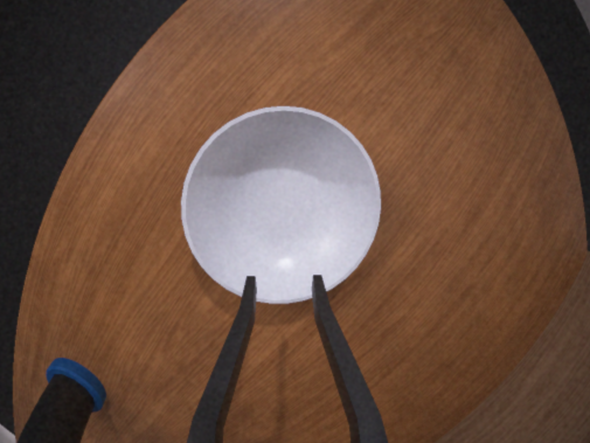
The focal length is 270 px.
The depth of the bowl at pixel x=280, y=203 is 0.21 metres.
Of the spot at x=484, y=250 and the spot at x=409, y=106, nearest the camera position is the spot at x=409, y=106.
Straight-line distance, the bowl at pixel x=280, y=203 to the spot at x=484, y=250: 0.26 metres.
